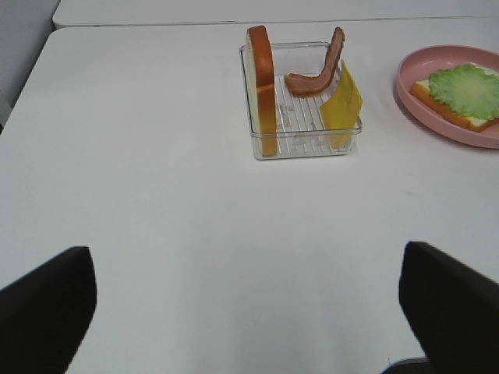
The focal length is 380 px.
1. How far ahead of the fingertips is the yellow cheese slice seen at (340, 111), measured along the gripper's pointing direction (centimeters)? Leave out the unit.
39.0
